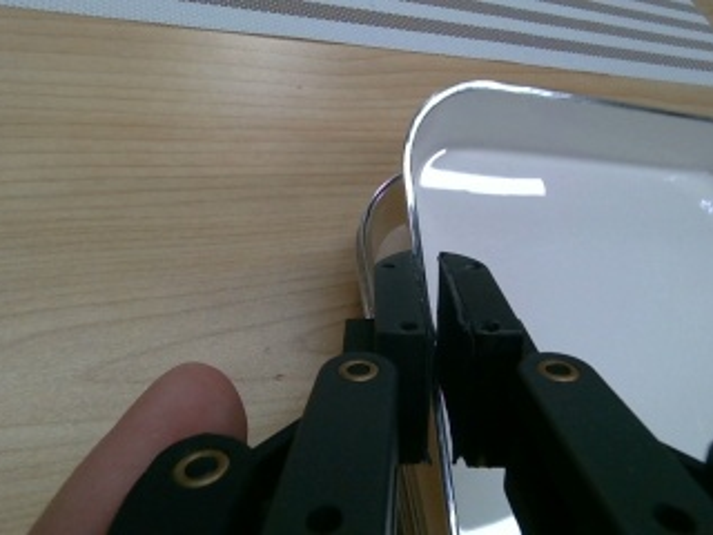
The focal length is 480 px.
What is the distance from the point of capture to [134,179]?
5.67 inches

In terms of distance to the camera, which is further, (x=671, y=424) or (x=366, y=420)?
(x=671, y=424)

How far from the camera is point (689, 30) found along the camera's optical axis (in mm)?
352

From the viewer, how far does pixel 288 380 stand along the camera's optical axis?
0.129 meters

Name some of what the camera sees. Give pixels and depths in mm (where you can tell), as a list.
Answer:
- thin wall [411, 188]
- tray [629, 277]: 159 mm

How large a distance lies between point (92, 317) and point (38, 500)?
1.60 inches

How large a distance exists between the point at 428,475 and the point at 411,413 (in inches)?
0.51

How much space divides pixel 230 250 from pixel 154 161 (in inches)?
1.46

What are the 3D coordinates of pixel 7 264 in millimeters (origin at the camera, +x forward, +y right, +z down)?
(122, -85, -1)

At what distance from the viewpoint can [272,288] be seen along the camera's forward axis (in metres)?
0.140

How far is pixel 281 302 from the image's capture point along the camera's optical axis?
0.139m

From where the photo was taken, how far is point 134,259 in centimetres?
13.2

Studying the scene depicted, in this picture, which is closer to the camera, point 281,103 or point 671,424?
point 671,424

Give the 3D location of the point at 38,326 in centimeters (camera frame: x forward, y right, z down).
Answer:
(11.8, -7.5, 1.4)

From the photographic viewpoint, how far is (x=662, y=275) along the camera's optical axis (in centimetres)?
16.1

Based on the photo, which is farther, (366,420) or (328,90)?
(328,90)

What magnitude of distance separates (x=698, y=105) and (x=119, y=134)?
0.331 m

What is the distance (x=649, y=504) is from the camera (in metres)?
0.045
